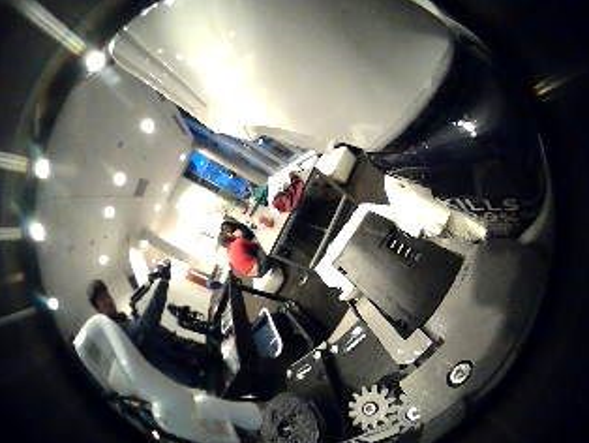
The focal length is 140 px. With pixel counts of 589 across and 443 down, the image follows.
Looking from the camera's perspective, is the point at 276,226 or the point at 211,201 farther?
the point at 211,201

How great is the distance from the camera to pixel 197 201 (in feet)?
17.233

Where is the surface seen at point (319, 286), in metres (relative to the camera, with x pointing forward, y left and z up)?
(1.345, -0.254, -0.654)

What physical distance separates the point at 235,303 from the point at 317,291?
0.843 meters

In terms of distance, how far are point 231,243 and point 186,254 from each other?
4.717 meters

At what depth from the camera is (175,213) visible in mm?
4755

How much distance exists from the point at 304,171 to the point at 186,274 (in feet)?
19.773

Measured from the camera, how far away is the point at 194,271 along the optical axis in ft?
15.796

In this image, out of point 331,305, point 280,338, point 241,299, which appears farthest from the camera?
point 331,305

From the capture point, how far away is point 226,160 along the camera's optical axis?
5096mm

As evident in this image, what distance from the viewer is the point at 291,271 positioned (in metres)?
1.873

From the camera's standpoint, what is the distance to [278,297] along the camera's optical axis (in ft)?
3.859

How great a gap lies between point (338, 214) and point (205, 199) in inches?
231.24

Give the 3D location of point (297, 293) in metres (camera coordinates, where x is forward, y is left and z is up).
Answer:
(1.550, -0.032, -0.845)

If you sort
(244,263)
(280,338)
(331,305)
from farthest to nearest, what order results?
(244,263) → (331,305) → (280,338)

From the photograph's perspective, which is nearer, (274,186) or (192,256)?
(274,186)

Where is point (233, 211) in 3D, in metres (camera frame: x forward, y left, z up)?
(5.862, 2.642, 0.444)

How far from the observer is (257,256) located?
1814 millimetres

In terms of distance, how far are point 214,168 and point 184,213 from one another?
7.626ft

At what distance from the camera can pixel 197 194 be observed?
5.277 meters

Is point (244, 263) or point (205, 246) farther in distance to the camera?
point (205, 246)

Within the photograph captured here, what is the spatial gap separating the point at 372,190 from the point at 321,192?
3.382 ft

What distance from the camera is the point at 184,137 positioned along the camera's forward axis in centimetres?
396.4
